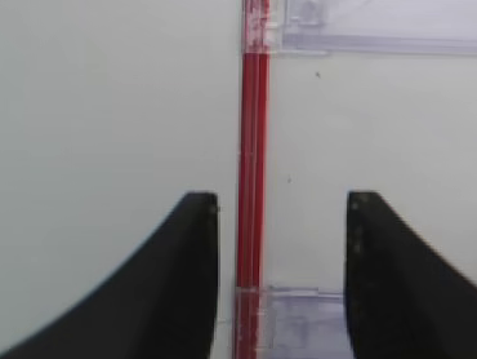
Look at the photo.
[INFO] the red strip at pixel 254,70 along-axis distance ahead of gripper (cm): 14.4
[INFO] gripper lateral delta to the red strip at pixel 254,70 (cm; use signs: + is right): -1.0
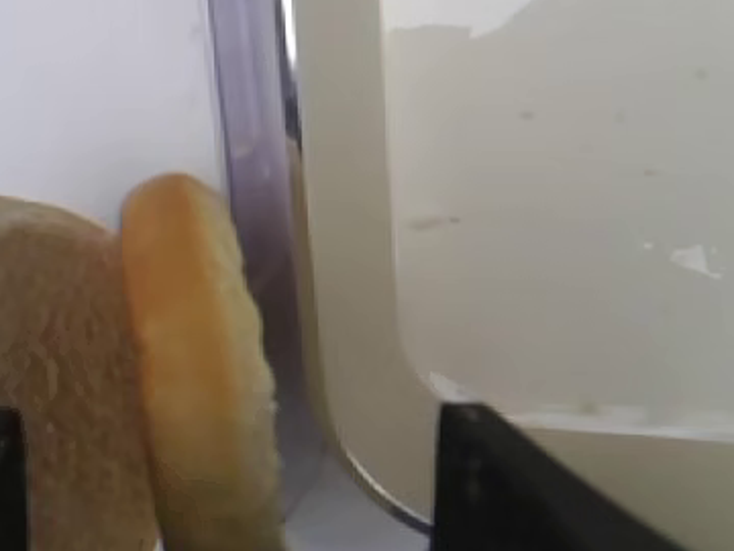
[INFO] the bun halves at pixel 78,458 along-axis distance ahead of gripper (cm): 4.4
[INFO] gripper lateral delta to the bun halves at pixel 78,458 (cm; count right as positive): -2.5
